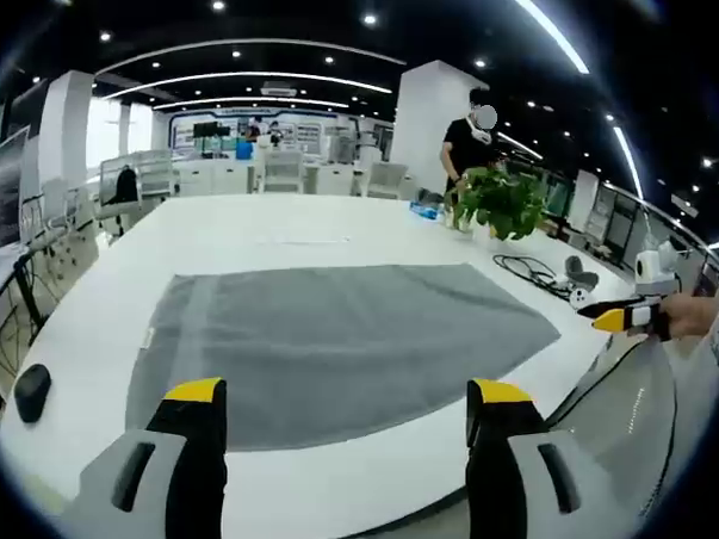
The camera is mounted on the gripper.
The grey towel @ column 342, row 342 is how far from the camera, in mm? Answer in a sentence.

Looking through the camera, the grey towel @ column 342, row 342 is about 331mm away.

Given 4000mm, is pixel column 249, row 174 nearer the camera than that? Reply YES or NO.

YES

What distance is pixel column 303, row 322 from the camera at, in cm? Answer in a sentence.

The camera is separated from pixel column 303, row 322 by 35.4cm.

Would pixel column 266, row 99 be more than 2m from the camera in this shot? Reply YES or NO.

YES

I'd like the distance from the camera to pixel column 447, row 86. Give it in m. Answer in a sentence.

The range from the camera to pixel column 447, row 86 is 2.910m.

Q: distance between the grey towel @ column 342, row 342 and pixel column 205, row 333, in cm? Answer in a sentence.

The real-world distance between the grey towel @ column 342, row 342 and pixel column 205, row 333 is approximately 19.2cm.

